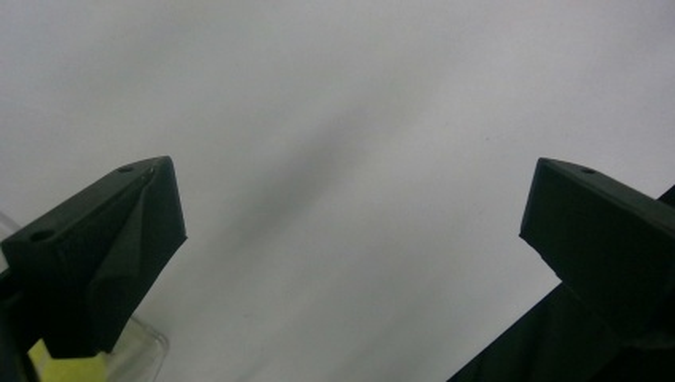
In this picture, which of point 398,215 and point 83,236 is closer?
point 83,236

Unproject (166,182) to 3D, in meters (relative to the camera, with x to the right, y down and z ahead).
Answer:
(-0.038, -0.002, 0.076)

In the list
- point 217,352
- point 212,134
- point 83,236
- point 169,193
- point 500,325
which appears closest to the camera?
point 83,236

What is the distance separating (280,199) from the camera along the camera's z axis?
0.16m

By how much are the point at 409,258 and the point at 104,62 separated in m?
0.16

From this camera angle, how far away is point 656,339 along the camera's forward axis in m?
0.06

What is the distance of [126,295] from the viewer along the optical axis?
6.4 centimetres

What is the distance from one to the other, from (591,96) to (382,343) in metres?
0.17

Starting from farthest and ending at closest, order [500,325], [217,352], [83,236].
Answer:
[500,325]
[217,352]
[83,236]

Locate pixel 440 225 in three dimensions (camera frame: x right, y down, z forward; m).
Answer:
(0.054, 0.018, 0.181)

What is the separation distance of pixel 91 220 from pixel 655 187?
0.27 metres

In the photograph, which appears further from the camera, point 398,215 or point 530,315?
point 530,315

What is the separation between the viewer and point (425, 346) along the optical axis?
19.5cm

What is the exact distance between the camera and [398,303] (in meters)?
0.19

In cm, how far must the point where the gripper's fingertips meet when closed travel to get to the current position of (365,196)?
6.4

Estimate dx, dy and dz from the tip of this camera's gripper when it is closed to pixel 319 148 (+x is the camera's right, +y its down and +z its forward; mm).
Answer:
(-13, -15, 54)

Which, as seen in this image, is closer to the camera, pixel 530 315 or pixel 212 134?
pixel 212 134

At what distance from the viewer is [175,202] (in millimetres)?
79

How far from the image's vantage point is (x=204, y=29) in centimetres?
14.2

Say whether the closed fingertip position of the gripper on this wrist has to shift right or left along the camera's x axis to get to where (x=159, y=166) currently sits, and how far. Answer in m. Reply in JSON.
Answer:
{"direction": "left", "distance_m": 0.043}

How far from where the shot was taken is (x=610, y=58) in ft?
0.59

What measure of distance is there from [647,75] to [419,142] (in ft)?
0.44

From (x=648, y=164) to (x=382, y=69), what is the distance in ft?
0.55

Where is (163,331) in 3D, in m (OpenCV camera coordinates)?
(-0.084, 0.068, 0.165)

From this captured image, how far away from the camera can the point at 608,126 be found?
0.19m

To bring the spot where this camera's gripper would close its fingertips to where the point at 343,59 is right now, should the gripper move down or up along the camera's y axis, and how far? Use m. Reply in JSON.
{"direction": "up", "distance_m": 0.054}
